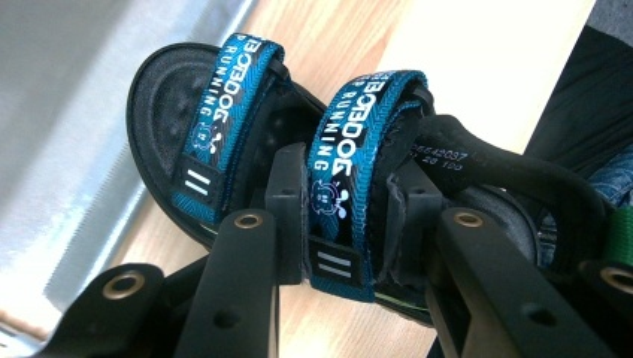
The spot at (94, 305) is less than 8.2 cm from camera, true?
Yep.
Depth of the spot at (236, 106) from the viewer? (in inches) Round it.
~4 in.
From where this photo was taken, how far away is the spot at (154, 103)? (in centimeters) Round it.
~15 cm.
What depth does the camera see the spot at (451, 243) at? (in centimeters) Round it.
~7 cm.
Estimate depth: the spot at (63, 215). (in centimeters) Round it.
~20 cm.
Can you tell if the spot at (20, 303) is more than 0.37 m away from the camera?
Nope.
